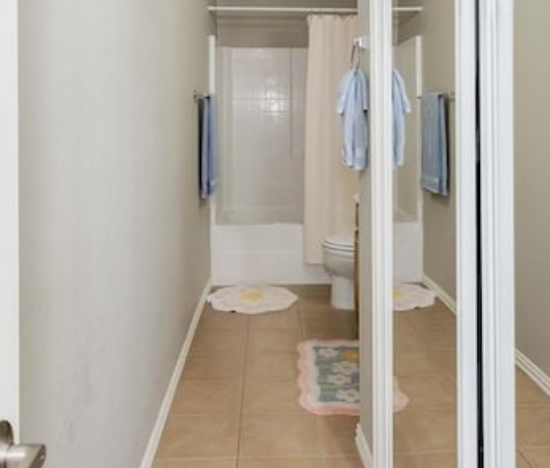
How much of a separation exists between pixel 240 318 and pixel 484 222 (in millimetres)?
3446

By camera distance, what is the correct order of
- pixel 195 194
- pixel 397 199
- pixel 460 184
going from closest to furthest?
pixel 460 184 < pixel 397 199 < pixel 195 194

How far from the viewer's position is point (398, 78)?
1884 mm

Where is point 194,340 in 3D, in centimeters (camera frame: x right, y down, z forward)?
(-45, 60, 403)

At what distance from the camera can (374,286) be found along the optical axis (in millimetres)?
2171

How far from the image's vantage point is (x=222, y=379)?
3.40m

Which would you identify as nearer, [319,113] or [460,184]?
[460,184]

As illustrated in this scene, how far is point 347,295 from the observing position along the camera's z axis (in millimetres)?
4578

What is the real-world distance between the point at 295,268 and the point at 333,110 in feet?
4.19

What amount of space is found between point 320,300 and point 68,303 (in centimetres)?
341

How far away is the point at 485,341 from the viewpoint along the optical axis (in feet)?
3.80

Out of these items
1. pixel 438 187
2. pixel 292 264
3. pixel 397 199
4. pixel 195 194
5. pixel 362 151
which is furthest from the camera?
pixel 292 264

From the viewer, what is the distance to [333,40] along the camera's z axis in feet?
16.2

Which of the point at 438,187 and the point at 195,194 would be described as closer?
the point at 438,187

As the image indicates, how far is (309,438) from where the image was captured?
2731 mm

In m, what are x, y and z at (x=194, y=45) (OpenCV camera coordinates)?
(-0.48, -1.13, 4.11)

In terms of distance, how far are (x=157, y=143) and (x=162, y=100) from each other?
0.25 meters

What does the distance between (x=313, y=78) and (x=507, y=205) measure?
13.3 feet

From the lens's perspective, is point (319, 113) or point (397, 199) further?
point (319, 113)

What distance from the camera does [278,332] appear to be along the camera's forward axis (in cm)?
415

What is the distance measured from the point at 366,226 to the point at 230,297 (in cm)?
273

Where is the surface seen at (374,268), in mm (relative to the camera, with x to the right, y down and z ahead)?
(317, 109, 2152)

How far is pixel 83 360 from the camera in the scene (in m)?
1.67
